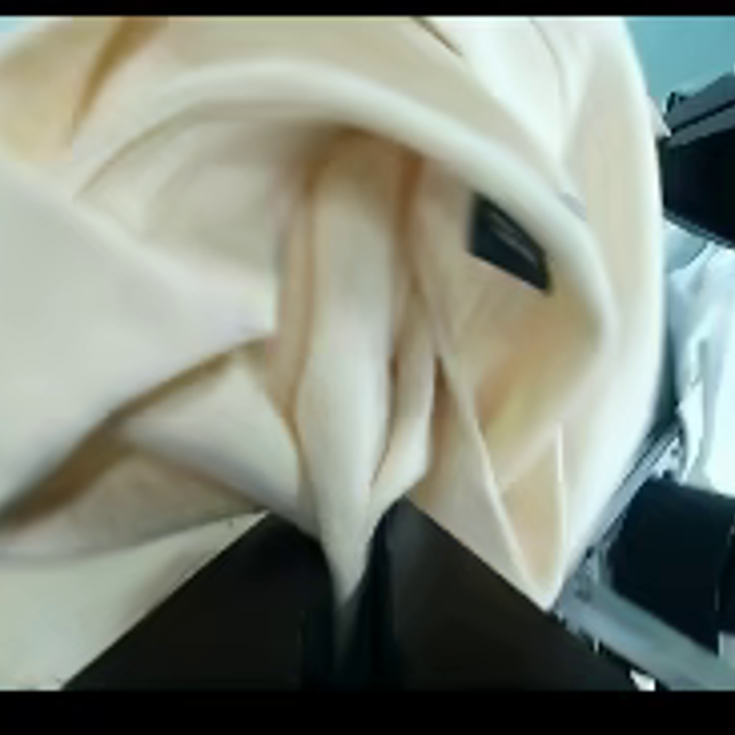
Pixel (692,580) lies at roughly 651 mm from the camera.
From the viewpoint of this photo, pixel (612,528) is 667 mm away.
In this image, the depth of pixel (668,612) is roughly 654 mm.
The straight-line distance between pixel (692,580) and pixel (668,612) is 27 mm.
Seen from the camera, pixel (612,536) lies at a depth of 670 mm.
